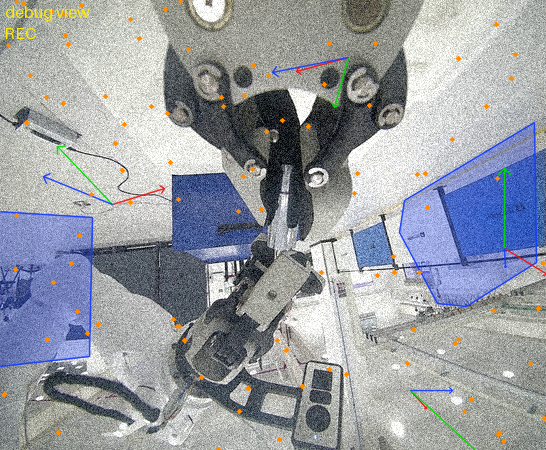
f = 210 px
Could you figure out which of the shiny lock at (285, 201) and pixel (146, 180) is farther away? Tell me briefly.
Pixel (146, 180) lies farther out.
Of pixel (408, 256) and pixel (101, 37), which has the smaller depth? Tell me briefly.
Pixel (101, 37), by the look of it.
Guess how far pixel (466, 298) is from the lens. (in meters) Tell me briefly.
5.796 m.
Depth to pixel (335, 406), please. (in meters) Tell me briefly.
I'd say 0.150 m.
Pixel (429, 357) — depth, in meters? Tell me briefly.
About 4.428 m.
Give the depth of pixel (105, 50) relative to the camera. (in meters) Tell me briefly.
The depth is 0.241 m.
